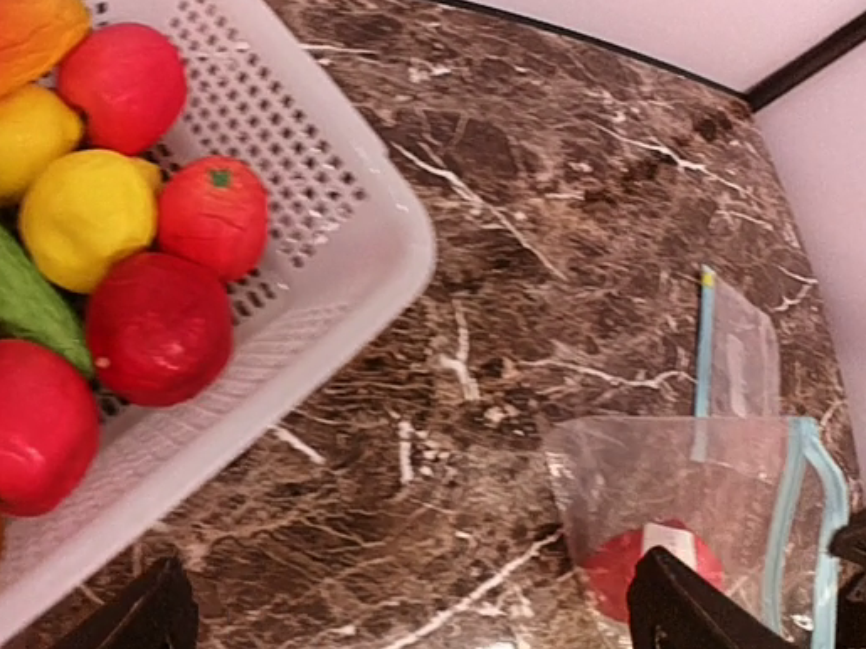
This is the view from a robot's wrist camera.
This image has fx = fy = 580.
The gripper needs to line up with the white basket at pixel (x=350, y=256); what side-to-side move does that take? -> Left 2.9 centimetres
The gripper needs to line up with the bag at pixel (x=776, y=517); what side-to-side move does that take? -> Right 17.1 centimetres
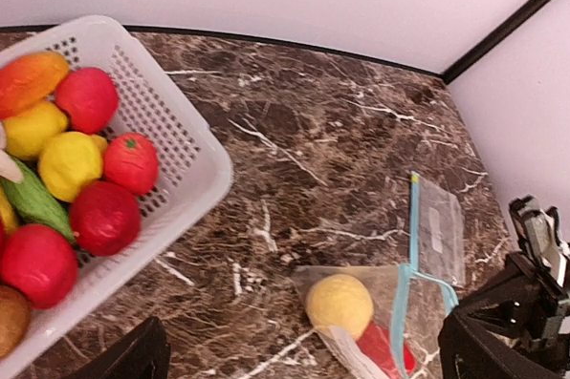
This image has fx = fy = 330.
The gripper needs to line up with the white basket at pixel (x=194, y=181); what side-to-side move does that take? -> Left 10.9 centimetres
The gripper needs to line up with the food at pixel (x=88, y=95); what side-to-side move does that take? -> Left 22.5 centimetres
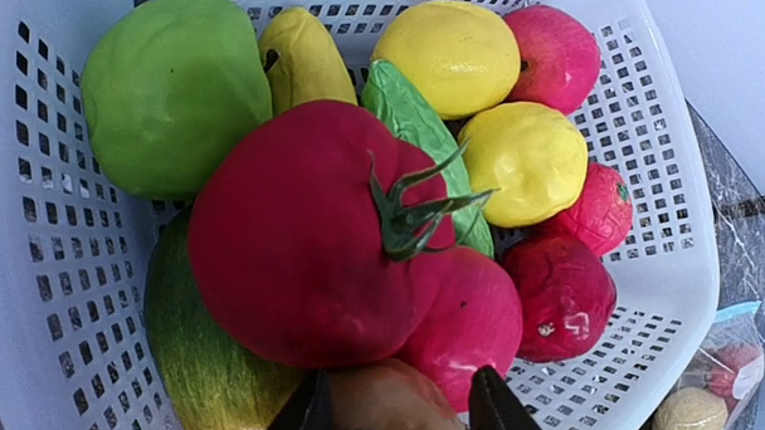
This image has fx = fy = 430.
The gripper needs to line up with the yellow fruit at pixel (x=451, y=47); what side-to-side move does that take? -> Right 2.6 centimetres
